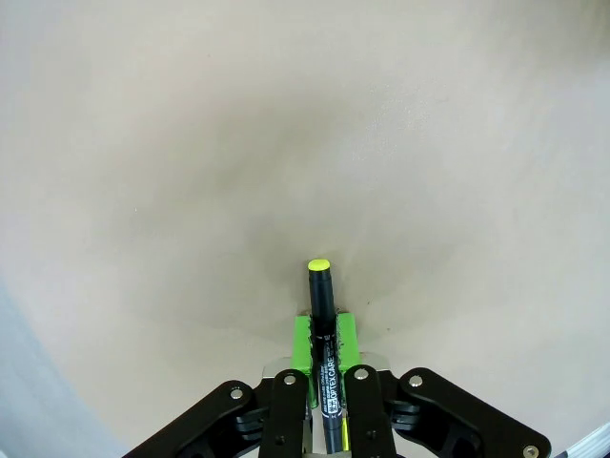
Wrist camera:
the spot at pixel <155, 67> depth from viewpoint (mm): 127
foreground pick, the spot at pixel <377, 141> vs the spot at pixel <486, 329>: spot at pixel <377, 141>
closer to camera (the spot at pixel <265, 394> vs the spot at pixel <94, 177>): spot at pixel <265, 394>
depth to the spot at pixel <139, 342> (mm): 167
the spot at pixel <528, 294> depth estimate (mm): 150
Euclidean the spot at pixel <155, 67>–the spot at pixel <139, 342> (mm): 139
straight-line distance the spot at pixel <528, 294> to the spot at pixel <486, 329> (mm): 29
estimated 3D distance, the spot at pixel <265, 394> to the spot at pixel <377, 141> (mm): 103
